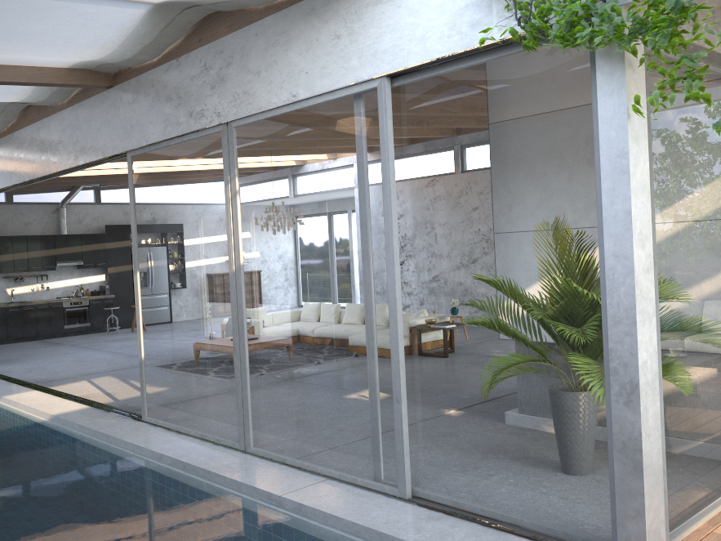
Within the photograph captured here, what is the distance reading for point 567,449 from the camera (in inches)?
154

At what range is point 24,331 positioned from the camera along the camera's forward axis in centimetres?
1551

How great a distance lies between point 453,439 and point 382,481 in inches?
26.4

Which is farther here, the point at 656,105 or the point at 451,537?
the point at 451,537

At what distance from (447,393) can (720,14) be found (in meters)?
2.78

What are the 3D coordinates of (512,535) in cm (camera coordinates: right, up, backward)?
(85, -148, -406)

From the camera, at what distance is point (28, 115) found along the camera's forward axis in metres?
9.24

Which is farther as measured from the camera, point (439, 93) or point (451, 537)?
point (439, 93)

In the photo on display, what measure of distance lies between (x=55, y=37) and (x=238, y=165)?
183 cm

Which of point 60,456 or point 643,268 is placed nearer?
point 643,268

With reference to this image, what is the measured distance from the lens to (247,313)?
5.91 m

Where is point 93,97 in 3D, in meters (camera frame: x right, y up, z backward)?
(-2.88, 1.86, -7.76)

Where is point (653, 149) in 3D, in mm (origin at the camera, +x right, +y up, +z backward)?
(1526, 632, -3776)

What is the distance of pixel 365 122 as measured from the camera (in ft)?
15.7

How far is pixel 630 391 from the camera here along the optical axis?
139 inches

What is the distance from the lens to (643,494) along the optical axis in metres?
3.52

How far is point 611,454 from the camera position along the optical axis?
3.72 m

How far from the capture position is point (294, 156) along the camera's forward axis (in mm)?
5338

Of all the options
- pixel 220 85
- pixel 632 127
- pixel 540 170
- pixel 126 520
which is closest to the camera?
pixel 632 127

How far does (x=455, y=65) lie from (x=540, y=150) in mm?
794

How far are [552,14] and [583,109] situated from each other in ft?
1.66

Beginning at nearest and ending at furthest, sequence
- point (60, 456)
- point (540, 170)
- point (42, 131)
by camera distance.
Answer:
point (540, 170) < point (60, 456) < point (42, 131)

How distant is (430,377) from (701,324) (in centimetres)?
161
